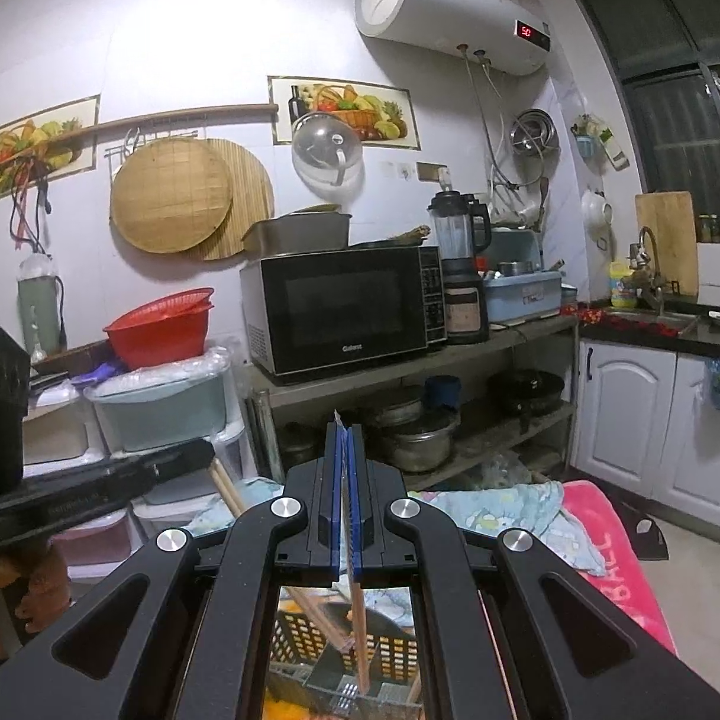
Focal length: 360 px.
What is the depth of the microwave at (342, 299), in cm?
82.8
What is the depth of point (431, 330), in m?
0.924
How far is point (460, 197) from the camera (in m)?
0.960
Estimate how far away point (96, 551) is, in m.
0.691
